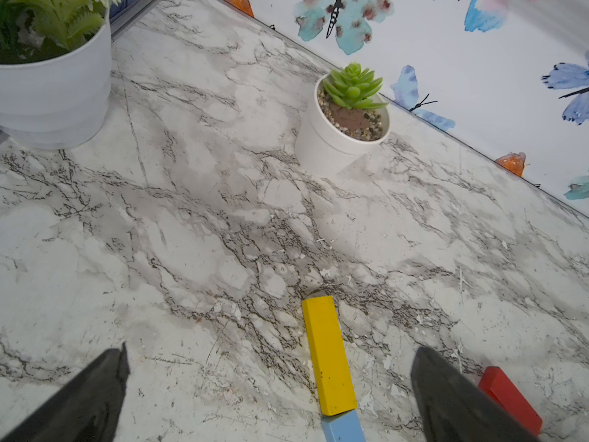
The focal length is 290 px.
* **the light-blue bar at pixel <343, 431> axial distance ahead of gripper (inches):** 2.8
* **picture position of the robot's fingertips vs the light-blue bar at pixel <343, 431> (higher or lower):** higher
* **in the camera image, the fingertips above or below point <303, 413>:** above
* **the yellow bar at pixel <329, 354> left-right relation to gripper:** right
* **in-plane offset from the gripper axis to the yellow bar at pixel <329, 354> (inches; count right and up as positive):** 2.4, -6.2
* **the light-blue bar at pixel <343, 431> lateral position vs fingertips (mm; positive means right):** 67
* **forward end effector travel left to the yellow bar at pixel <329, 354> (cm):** 11.5
